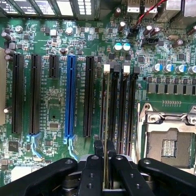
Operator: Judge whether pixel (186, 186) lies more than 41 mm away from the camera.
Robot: yes
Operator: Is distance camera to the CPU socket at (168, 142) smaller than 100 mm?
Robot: no
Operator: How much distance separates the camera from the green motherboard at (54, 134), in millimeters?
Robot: Looks like 185 mm.
